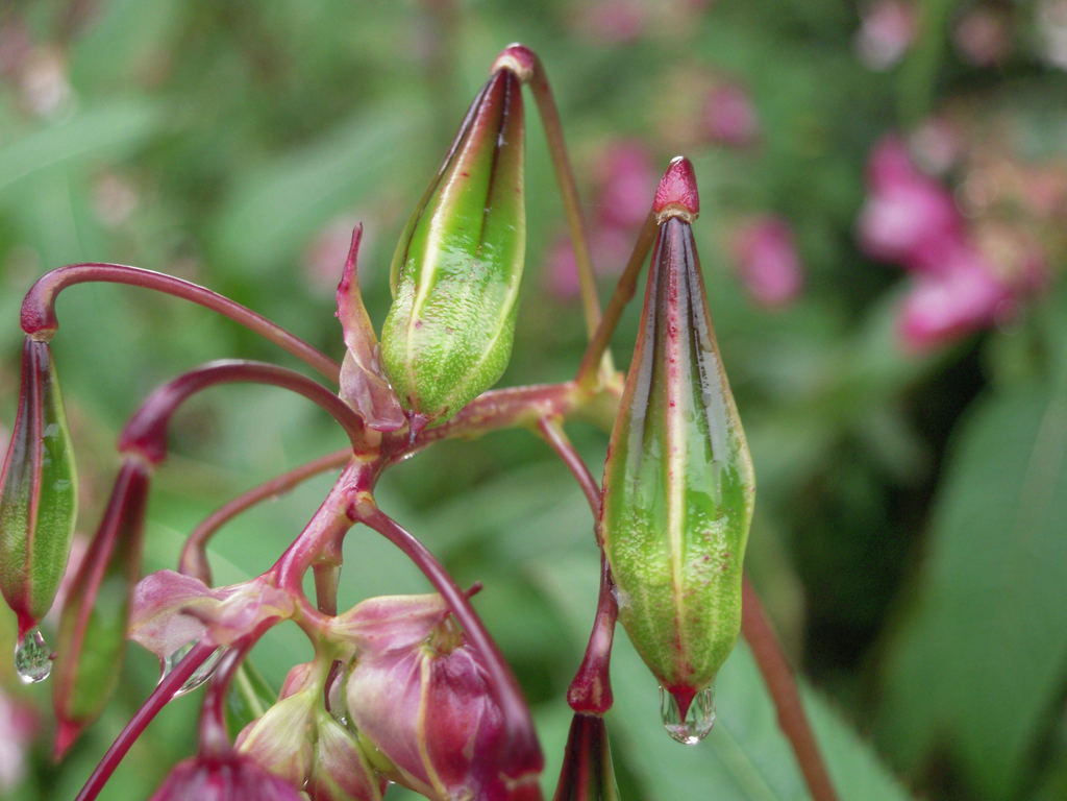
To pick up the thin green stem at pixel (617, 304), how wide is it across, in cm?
About 0.1 centimeters.
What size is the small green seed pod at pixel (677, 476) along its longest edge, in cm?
About 2.9 centimeters.
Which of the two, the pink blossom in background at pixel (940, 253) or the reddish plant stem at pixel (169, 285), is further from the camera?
The pink blossom in background.
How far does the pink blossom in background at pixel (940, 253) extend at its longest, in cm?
About 3.0 centimeters.
